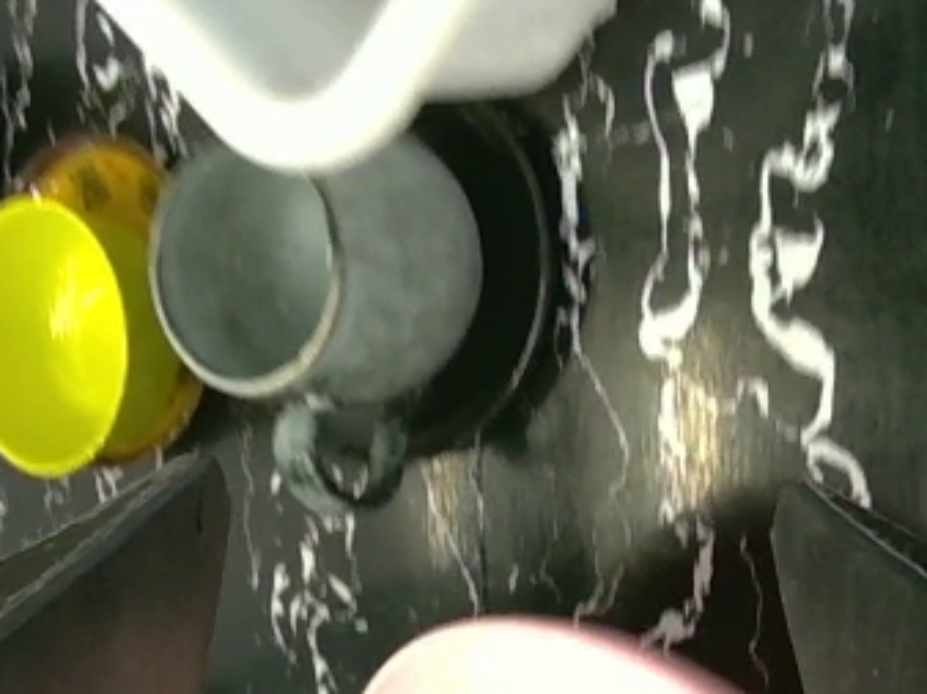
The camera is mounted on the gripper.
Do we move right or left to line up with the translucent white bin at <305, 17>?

left

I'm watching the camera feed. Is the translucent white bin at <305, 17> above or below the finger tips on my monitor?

above

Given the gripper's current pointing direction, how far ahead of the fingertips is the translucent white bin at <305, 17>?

20.9 centimeters

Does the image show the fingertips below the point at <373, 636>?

no

